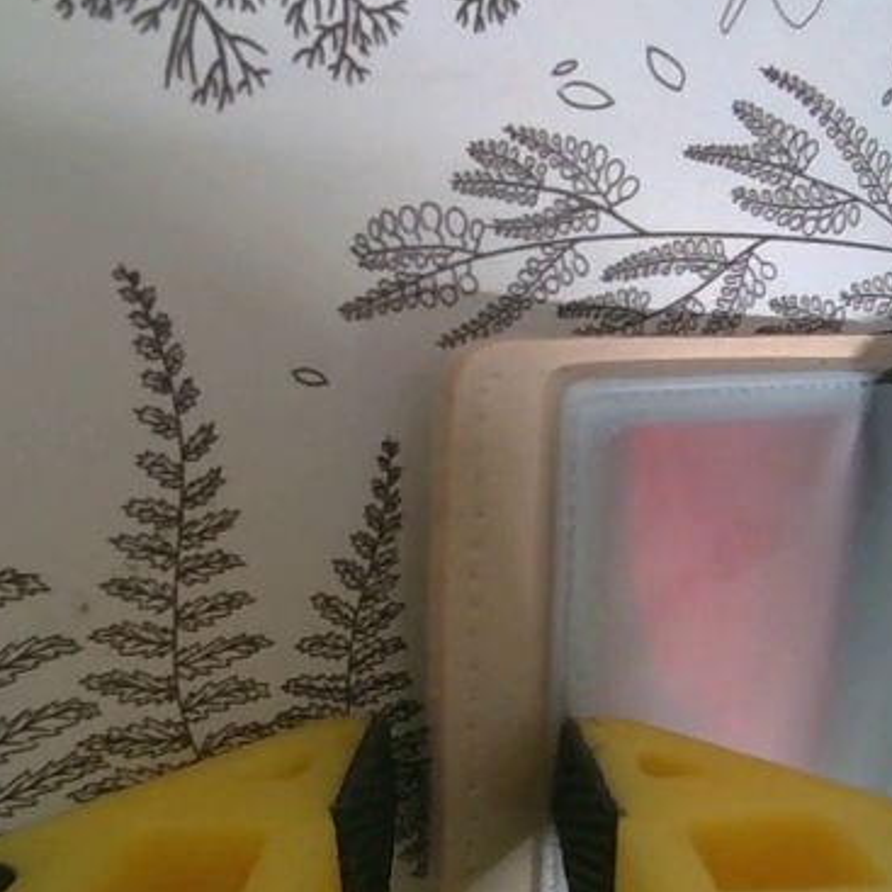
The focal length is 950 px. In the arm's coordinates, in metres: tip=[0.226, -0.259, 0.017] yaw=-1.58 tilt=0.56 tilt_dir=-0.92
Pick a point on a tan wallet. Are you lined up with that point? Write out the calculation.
Tan wallet: pixel (497, 555)
Spot straight below the gripper: (479, 750)
Offset right in the image: about 0.002 m
Offset up in the image: about 0.020 m
Image right, in the arm's axes = (cos(yaw), sin(yaw)) = (cos(-1.58), sin(-1.58)) = (-0.009, -1.000)
Image up, in the arm's axes = (-sin(yaw), cos(yaw)) = (1.000, -0.009)
Move = offset right * image right + offset up * image up = 0.002 * (-0.009, -1.000) + 0.020 * (1.000, -0.009) = (0.020, -0.002) m
Target = tip + move = (0.226, -0.259) + (0.020, -0.002) = (0.246, -0.261) m
Distance to move = sqrt(0.020^2 + (-0.002)^2) = 0.02010 m
Lined up (within 0.02 m)? 0.02010 >= 0.02, so no
